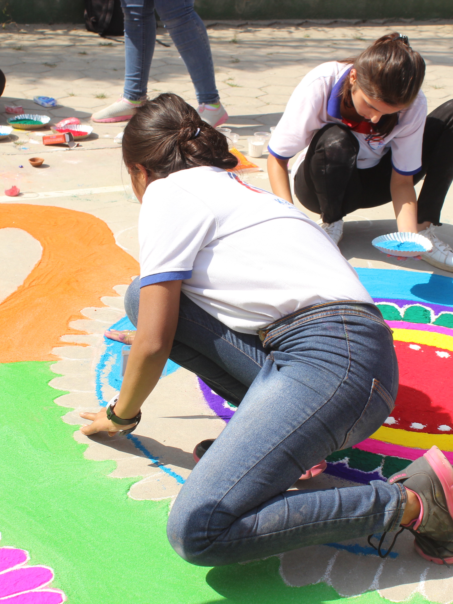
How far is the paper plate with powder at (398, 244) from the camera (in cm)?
265.6
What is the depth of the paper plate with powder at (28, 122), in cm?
421.1
